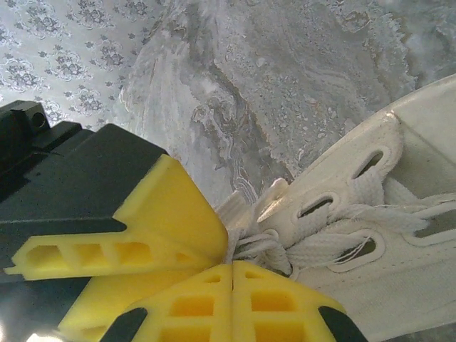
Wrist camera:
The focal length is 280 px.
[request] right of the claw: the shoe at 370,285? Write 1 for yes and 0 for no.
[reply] 1
